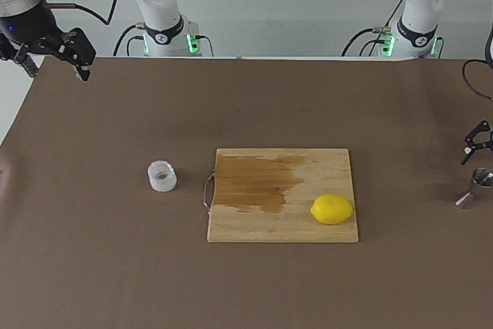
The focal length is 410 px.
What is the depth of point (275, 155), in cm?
102.1
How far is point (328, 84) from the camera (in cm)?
119.3
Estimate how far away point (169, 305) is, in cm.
82.8
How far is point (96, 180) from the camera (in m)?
0.993
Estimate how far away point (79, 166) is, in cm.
101.7
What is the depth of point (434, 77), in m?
1.202
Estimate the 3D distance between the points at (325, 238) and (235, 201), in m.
0.219
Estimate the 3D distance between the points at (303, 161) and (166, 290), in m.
0.419
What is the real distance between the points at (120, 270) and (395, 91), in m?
0.834
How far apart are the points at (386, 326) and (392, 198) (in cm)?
28.3
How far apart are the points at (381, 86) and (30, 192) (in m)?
0.945
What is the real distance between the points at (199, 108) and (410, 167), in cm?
57.5
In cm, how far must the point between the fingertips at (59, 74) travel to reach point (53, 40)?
10.4
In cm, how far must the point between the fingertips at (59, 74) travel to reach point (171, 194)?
37.0
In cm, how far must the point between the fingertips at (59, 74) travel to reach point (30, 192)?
39.7
